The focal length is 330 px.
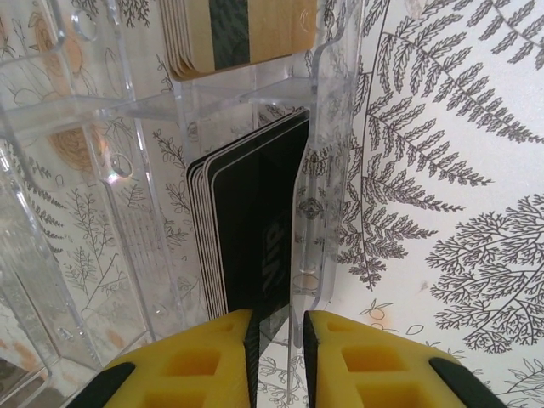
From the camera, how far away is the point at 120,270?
21.2 cm

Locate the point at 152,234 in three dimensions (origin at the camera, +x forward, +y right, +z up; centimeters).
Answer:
(18.1, -6.7, -1.6)

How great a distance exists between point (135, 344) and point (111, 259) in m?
0.088

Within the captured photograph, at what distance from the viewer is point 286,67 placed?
111 mm

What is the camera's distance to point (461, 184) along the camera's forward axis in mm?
110

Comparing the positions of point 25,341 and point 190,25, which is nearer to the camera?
point 190,25

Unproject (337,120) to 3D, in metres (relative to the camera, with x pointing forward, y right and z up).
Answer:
(0.113, 0.021, 0.029)

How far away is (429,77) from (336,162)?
0.040 meters

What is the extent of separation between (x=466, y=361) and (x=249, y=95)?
0.147 m

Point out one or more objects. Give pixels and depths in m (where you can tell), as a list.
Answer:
- clear case (333, 170)
- black credit card (255, 229): 0.098 m

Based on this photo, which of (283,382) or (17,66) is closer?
(17,66)

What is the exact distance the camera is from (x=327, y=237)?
14.0 cm

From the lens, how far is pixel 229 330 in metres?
0.078

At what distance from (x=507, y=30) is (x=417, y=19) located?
2.3 centimetres

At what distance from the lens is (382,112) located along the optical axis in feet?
0.356

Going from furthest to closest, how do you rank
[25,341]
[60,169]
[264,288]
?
[25,341], [60,169], [264,288]

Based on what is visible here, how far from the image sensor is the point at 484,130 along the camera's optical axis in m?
0.100

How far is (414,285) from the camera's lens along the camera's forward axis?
0.137 meters
